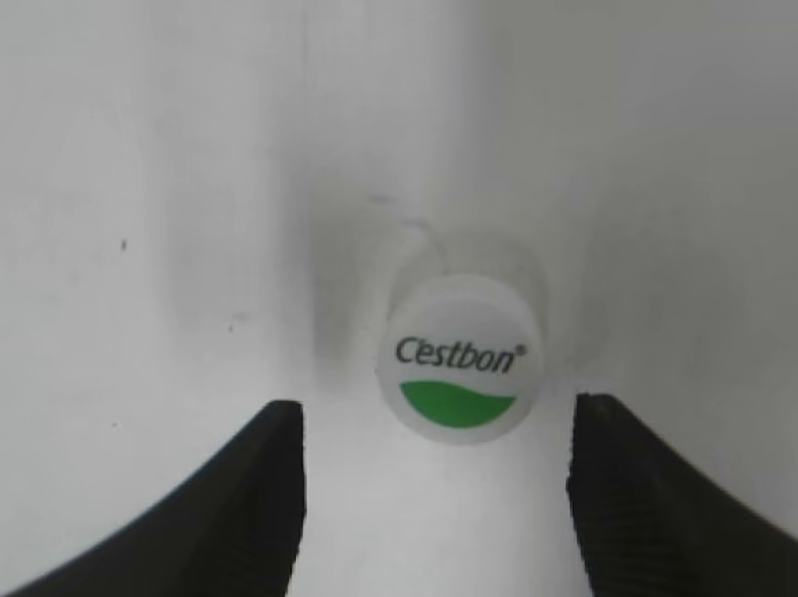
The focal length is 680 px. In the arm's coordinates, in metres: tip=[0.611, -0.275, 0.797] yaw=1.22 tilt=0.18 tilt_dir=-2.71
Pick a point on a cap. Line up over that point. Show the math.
Cap: pixel (459, 353)
Spot straight below the gripper: (440, 441)
Error right in the picture ~ 0.006 m
Error up in the picture ~ 0.025 m
Picture right, in the arm's axes = (cos(yaw), sin(yaw)) = (cos(1.22), sin(1.22)) = (0.344, 0.939)
Picture up, in the arm's axes = (-sin(yaw), cos(yaw)) = (-0.939, 0.344)
Move = error right * picture right + error up * picture up = 0.006 * (0.344, 0.939) + 0.025 * (-0.939, 0.344) = (-0.021, 0.014) m
Goal = tip + move = (0.611, -0.275) + (-0.021, 0.014) = (0.590, -0.261) m
Length of the move = sqrt((-0.021)**2 + 0.014**2) = 0.025 m
Lined up to begin with (within 0.02 m)? 0.025 >= 0.02, so no
